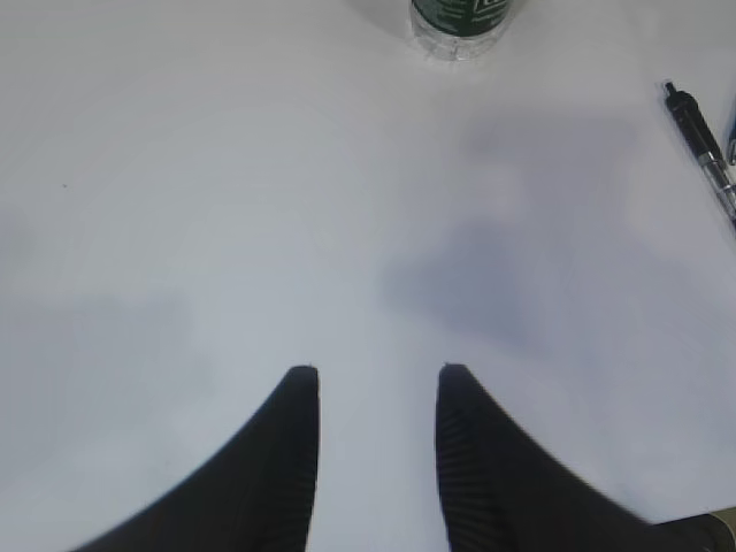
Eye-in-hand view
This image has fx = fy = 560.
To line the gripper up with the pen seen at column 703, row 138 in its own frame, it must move 0.015 meters up.
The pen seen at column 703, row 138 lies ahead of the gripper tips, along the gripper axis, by 0.251 meters.
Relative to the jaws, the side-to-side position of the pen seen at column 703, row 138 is 0.200 meters right.
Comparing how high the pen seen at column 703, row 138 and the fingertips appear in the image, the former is higher.
